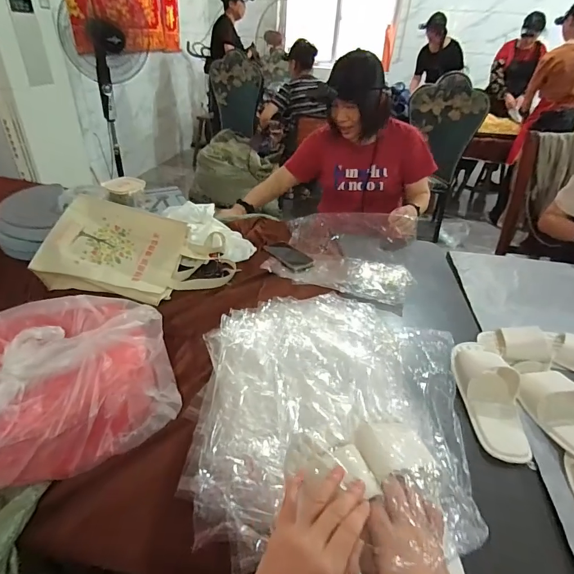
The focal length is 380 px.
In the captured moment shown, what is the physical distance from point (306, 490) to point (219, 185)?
90.95 inches

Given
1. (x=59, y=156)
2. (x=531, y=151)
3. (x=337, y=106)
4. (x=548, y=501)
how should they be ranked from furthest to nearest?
(x=59, y=156), (x=531, y=151), (x=337, y=106), (x=548, y=501)

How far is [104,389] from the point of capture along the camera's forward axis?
1.676ft

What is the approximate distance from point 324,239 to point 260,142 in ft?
5.69

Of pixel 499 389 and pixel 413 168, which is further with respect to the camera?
pixel 413 168

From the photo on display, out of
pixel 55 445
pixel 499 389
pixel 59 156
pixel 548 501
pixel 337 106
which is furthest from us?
pixel 59 156

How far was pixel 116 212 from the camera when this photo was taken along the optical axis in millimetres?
937

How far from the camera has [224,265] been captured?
3.138ft

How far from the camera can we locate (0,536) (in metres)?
0.43

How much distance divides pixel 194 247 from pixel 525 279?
901 mm

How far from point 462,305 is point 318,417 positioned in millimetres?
575

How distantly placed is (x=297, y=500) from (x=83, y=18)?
8.882 feet

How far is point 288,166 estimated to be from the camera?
1.33 metres

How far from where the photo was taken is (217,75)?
7.956 ft

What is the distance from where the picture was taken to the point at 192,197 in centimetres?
271.3

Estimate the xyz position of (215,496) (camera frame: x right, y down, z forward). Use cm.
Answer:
(-8.9, 26.2, 47.1)

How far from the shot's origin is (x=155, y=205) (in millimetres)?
1165

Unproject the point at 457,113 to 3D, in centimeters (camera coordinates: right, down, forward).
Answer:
(86.3, -87.5, 189.7)

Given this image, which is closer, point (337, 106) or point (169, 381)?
point (169, 381)

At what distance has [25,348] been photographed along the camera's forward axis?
505mm

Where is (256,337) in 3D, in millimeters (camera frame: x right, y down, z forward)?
(-55, 90, 670)

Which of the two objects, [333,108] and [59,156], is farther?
[59,156]

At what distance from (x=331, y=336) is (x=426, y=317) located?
303 mm
